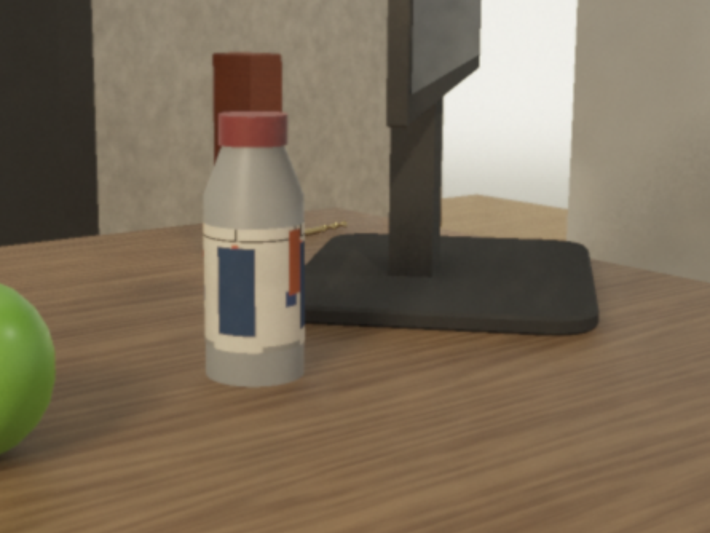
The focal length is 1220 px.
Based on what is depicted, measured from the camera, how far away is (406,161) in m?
0.688

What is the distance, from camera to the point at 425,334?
2.015 feet

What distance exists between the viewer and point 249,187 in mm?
509

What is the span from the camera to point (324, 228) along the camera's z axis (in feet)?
2.937

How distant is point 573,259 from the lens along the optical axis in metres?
0.754

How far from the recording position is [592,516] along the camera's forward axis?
15.56 inches

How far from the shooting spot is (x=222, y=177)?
20.25 inches

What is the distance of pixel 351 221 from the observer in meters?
0.947

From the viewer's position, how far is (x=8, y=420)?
41.0 centimetres
